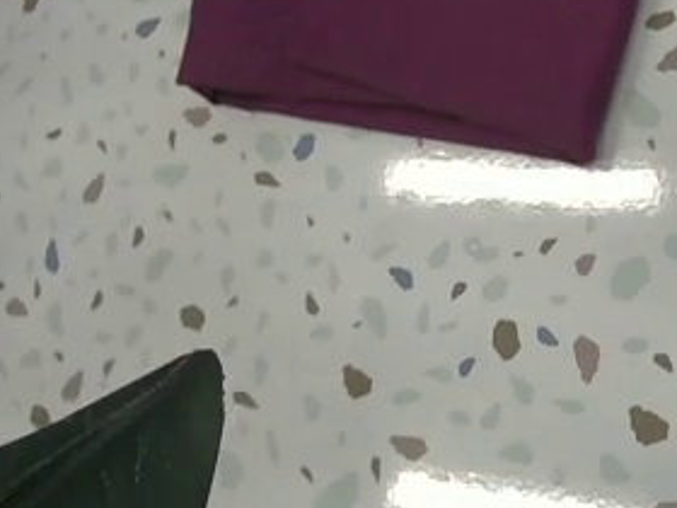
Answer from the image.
true distance the surface at (537, 68) to the surface at (107, 211): 29.4 cm
the surface at (175, 64) range from camera: 57.7 cm
the surface at (537, 68) z-depth: 41.9 cm
additional distance the surface at (110, 337) beyond the surface at (56, 487): 49.1 cm
range to the surface at (460, 330): 45.3 cm
estimated depth of the surface at (107, 211): 60.0 cm
